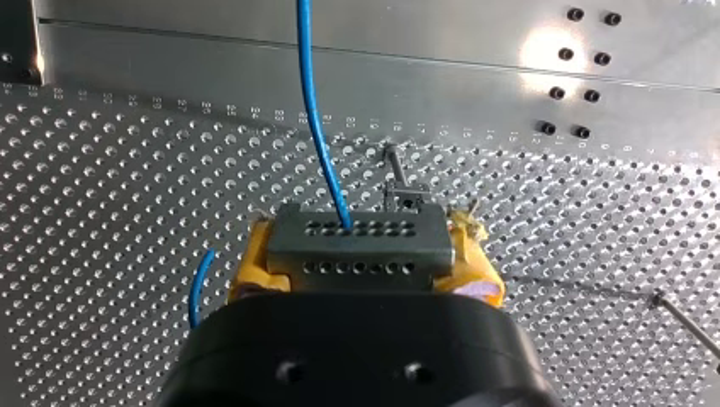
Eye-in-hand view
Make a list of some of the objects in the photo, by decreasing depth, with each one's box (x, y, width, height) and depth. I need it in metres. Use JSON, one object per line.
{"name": "metal rod", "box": [655, 295, 65, 65], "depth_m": 0.469}
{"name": "metal rod", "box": [385, 144, 23, 43], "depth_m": 0.434}

